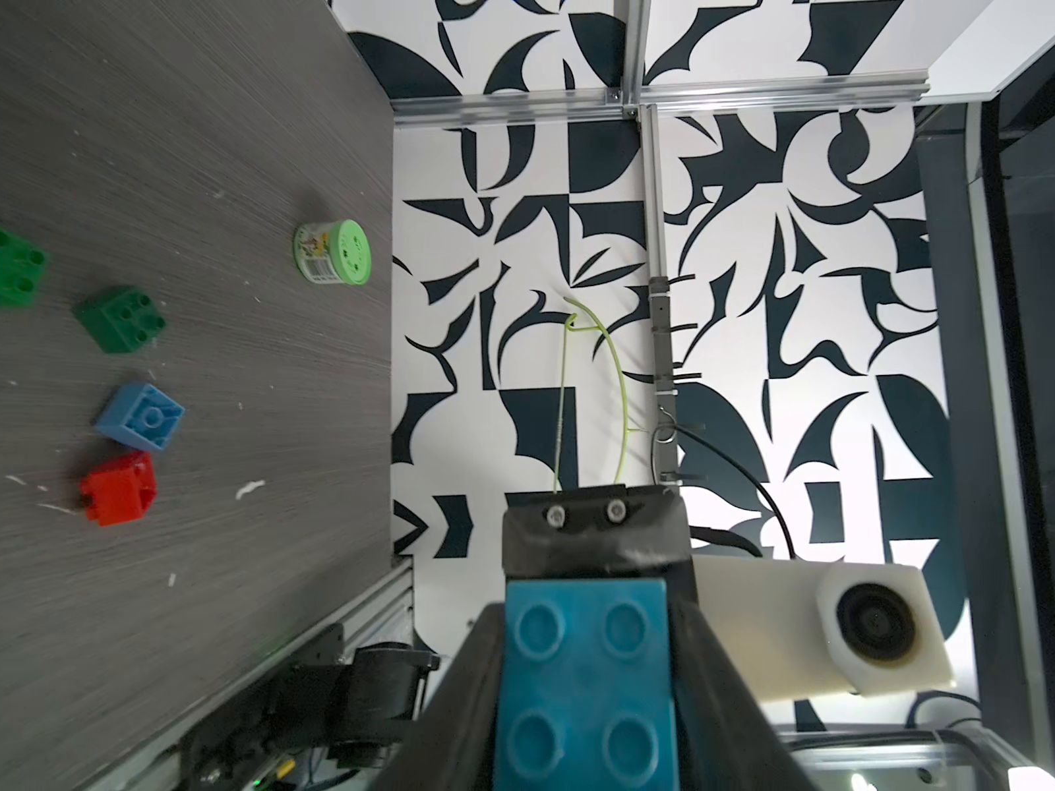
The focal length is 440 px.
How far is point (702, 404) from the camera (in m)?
0.764
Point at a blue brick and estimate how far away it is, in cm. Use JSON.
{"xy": [587, 687], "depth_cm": 7.6}
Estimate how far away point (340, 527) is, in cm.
55.8
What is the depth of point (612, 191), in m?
0.821
